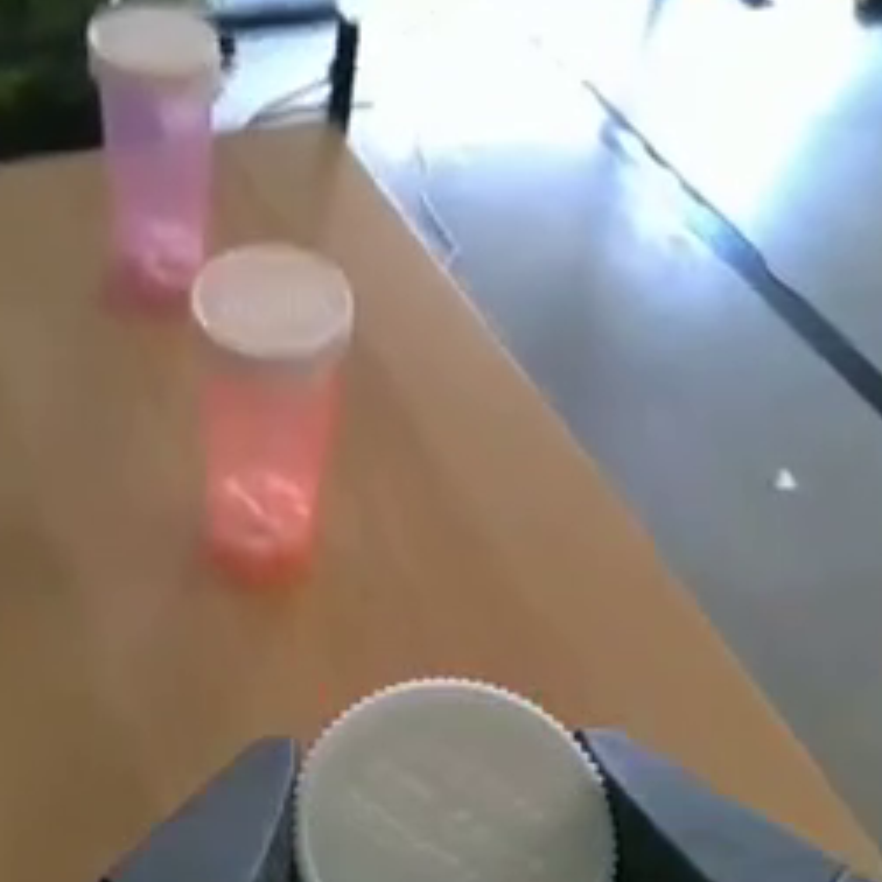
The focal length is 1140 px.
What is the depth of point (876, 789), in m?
1.361
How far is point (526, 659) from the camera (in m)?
0.224
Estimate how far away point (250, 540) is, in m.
0.222
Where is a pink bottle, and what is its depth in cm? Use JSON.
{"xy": [152, 40], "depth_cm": 22.9}
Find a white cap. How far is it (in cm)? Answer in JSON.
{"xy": [453, 827], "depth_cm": 8.9}
